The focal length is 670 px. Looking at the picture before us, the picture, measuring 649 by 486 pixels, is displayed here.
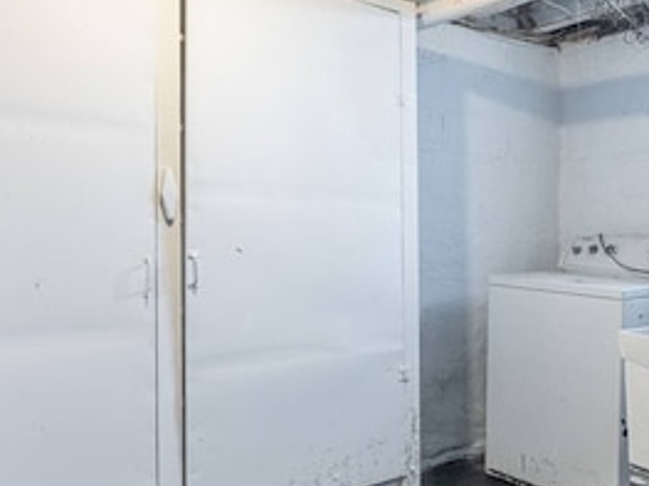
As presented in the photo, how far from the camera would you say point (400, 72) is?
2.38 metres

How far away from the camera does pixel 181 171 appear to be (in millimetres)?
1989

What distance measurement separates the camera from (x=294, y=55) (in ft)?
7.04

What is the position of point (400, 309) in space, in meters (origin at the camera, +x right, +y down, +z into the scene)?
(0.29, 0.24, 2.38)

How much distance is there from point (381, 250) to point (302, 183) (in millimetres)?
383

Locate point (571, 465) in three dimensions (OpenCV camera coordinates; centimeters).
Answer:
(100, 89, 256)

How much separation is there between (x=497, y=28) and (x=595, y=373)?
1793 millimetres

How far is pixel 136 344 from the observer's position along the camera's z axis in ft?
6.31

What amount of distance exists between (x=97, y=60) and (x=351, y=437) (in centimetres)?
139

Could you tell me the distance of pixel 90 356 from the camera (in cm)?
187

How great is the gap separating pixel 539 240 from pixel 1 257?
8.33 feet

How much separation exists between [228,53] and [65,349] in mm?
932

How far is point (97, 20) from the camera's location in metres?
1.87

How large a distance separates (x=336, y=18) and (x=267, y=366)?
1152 mm

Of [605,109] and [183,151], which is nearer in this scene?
[183,151]

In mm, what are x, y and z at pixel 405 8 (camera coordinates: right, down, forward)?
(307, -844, 2379)

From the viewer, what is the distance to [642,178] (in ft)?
9.93

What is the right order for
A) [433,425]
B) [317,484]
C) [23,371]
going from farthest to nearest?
[433,425], [317,484], [23,371]

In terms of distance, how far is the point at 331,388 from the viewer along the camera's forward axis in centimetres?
224

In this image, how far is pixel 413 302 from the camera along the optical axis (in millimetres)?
2416

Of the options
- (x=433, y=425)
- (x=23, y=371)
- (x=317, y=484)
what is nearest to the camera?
(x=23, y=371)

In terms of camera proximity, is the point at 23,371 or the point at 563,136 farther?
the point at 563,136

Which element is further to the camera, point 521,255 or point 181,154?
point 521,255
